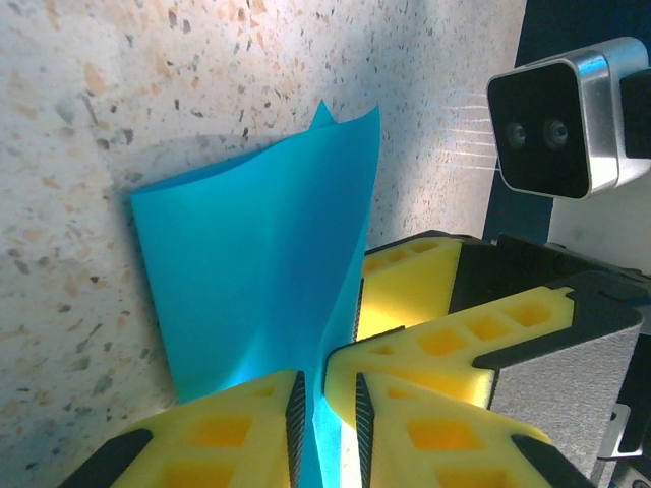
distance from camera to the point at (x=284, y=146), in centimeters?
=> 10.3 cm
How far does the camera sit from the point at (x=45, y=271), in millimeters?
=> 60 mm
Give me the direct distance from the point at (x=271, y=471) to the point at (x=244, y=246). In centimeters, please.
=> 5.1 cm
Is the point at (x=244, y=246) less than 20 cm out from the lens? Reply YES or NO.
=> YES
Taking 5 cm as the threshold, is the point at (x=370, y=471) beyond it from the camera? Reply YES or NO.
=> YES
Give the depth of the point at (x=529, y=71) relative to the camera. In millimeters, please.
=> 121 mm
